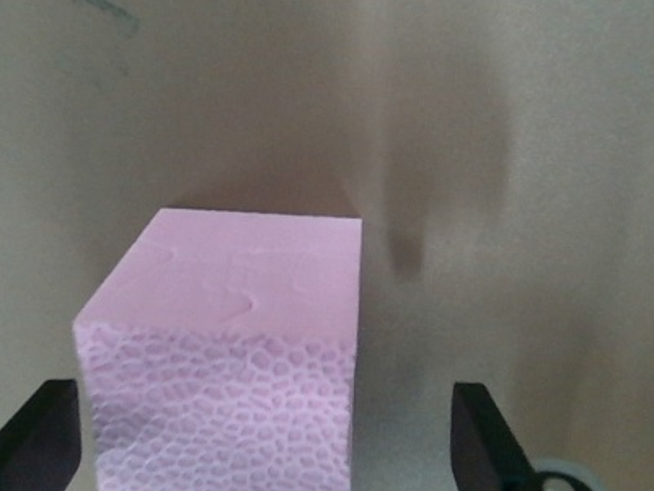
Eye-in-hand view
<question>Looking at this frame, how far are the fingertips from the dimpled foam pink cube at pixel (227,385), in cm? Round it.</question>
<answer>4</answer>
